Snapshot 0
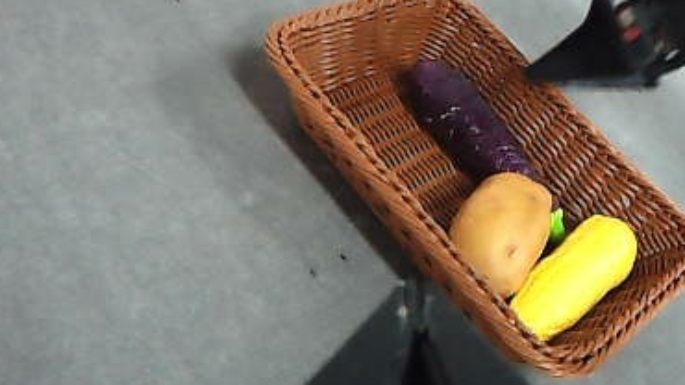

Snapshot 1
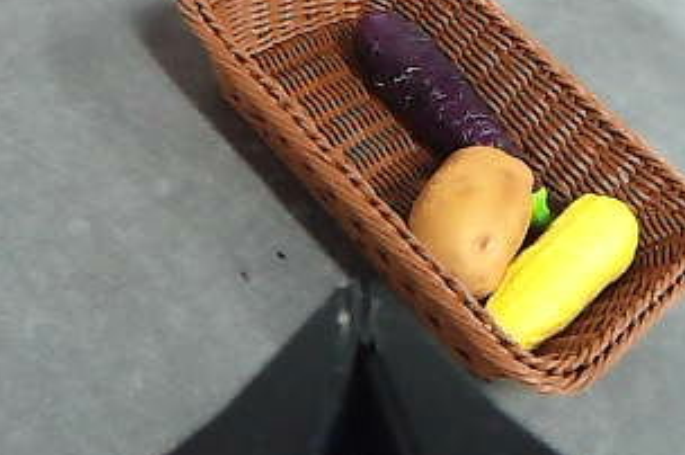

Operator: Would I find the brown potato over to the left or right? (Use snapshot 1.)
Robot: Right.
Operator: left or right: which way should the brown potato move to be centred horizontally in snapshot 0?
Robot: Left.
